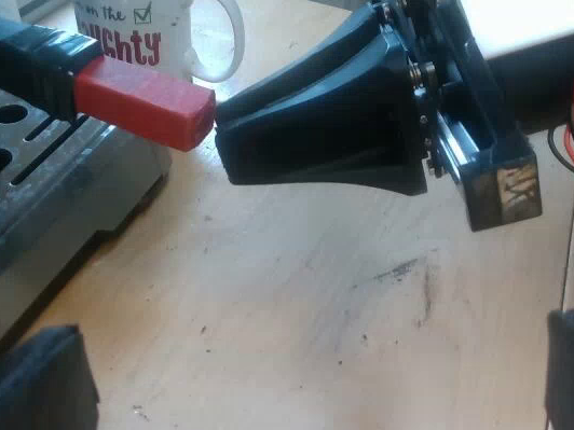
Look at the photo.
Between the white mug at x=128, y=4 and point x=332, y=340, the greater distance from the camera belongs to the white mug at x=128, y=4.
From where the picture was taken, point x=366, y=291 is about 0.372 meters away.
Measured from the camera, the farther of point x=500, y=126 and point x=35, y=264 is point x=35, y=264.
